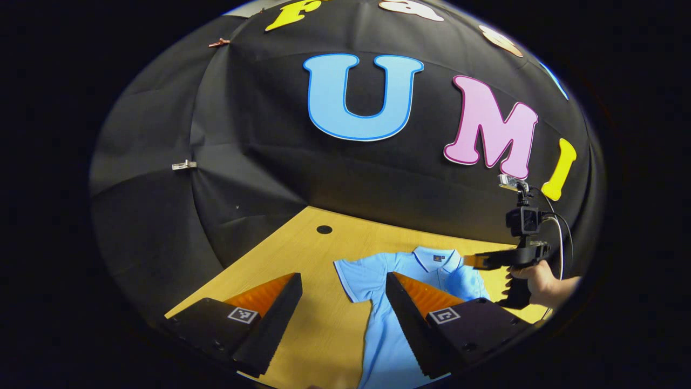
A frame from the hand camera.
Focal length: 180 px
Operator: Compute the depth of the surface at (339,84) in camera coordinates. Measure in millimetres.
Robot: I'd estimate 377mm.
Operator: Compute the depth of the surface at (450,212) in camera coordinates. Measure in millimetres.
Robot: I'd estimate 500mm.
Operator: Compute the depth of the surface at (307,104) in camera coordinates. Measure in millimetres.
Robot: I'd estimate 425mm.
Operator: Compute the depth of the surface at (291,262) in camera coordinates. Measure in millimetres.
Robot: I'd estimate 400mm.
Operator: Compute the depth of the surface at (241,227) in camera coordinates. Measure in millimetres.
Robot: I'd estimate 602mm.
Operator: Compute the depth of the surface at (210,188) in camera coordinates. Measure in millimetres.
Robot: I'd estimate 484mm.
